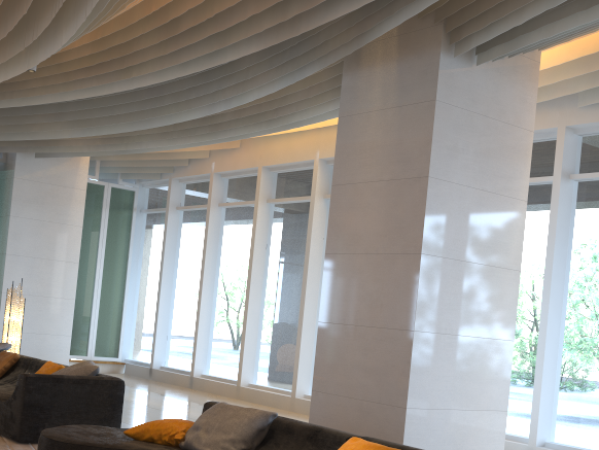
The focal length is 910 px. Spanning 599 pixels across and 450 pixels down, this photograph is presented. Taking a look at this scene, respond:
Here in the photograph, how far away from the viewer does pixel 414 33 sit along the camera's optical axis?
7796mm

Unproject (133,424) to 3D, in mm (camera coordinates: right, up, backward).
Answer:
(-1736, -2084, -9446)

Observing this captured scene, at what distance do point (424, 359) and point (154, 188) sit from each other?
411 inches

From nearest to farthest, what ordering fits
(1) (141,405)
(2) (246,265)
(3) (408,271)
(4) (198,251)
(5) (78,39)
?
(3) (408,271)
(5) (78,39)
(1) (141,405)
(2) (246,265)
(4) (198,251)

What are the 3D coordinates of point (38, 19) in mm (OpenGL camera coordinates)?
(-2378, 1864, -8643)

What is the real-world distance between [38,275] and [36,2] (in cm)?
738

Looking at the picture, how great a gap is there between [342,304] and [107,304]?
9.37 meters

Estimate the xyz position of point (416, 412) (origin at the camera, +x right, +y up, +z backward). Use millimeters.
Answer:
(945, -1515, -7261)

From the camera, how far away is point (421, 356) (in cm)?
731

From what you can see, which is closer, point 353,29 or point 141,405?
point 353,29

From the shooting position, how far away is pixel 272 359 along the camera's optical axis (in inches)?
523

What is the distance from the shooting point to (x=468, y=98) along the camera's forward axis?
7.70 meters

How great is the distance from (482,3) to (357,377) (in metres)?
3.17

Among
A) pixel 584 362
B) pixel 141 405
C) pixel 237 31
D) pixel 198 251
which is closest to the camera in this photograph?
pixel 237 31

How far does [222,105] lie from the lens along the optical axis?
34.1ft

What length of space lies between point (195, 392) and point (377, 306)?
6.94 m

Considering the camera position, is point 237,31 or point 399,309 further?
point 237,31

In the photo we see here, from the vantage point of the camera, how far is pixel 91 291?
16.4m

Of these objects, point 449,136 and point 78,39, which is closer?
point 449,136

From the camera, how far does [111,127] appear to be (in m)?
12.5

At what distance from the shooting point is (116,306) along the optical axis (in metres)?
16.7

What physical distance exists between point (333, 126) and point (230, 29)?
4475mm

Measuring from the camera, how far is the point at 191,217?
15.7 meters
